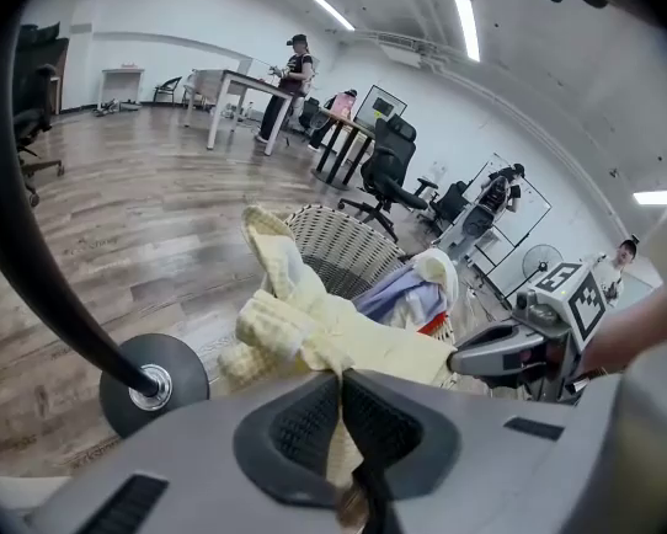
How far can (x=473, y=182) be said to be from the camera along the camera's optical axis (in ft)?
7.828

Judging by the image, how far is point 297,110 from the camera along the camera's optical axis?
4.286 meters

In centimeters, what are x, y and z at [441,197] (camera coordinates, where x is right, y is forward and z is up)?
(216.2, 335.1, 143.6)

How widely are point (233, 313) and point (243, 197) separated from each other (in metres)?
0.832

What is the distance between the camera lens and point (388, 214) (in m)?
2.408

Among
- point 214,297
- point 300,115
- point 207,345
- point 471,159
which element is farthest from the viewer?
point 300,115

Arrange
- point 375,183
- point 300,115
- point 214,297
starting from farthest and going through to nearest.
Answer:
point 300,115, point 375,183, point 214,297

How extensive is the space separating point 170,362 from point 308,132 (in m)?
5.829

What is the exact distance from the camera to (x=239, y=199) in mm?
1047

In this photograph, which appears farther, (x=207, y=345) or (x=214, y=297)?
(x=214, y=297)

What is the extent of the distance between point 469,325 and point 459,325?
8.05 inches

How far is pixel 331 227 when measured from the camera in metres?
0.472

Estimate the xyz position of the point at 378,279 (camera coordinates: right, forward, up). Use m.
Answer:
(0.127, 0.512, -0.036)

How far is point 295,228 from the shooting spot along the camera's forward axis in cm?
39.2

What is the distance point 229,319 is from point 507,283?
4.506 meters

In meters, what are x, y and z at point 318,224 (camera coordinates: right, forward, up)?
(-0.038, 0.454, 0.105)

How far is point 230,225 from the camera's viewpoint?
0.851 metres

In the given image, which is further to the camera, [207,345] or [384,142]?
[384,142]

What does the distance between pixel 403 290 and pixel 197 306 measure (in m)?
0.608

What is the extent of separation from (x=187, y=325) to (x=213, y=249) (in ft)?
1.170

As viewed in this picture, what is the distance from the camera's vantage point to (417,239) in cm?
229.1

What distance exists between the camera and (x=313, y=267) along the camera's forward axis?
1.734ft

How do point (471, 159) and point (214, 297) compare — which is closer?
point (214, 297)
